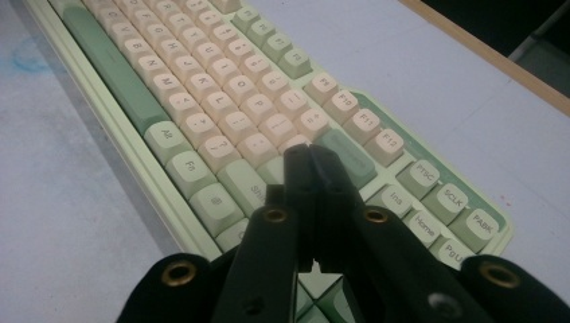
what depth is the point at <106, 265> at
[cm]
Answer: 13.8
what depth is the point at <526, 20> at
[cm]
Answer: 126.9
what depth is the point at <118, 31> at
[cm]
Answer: 19.0
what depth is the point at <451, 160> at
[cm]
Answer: 23.3
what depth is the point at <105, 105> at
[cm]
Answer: 16.6
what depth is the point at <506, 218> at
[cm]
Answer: 16.8
